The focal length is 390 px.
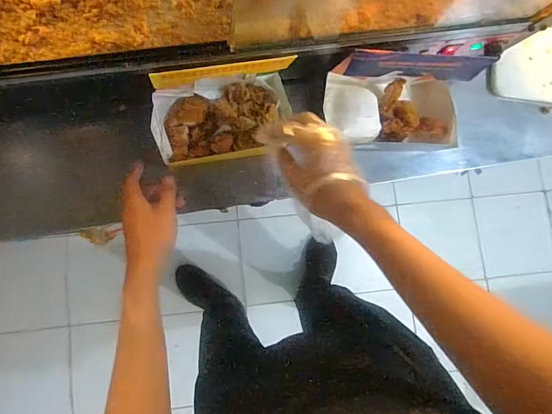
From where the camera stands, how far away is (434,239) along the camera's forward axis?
5.542 ft

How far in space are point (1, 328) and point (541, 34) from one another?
1.65 metres

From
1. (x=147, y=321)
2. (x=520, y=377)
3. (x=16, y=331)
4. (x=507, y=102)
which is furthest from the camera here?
(x=16, y=331)

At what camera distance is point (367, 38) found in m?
0.51

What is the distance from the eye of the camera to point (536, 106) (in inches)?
27.08

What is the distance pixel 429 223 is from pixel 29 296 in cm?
152.2

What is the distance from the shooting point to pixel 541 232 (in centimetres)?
163.0

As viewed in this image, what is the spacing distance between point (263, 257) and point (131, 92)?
0.83 metres

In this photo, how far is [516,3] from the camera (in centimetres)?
55.5

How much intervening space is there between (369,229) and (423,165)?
0.877 ft

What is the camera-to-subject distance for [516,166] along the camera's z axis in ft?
5.30

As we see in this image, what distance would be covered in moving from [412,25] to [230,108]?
0.27 m

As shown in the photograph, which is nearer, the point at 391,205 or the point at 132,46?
the point at 132,46

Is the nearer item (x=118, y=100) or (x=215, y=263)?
(x=118, y=100)

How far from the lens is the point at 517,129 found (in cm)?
69.1

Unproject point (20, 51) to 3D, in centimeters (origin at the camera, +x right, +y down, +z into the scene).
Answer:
(-30.2, -18.3, 41.8)

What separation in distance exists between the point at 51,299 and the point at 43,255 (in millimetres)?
156

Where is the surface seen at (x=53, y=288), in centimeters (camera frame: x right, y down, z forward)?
(-79.6, 28.8, 137.9)

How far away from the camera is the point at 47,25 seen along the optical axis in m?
0.42

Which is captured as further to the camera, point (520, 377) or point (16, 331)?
point (16, 331)

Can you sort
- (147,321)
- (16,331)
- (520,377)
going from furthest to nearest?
(16,331), (147,321), (520,377)

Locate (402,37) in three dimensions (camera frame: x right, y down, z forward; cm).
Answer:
(16.5, -22.4, 51.4)

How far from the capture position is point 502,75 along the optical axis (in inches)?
26.12
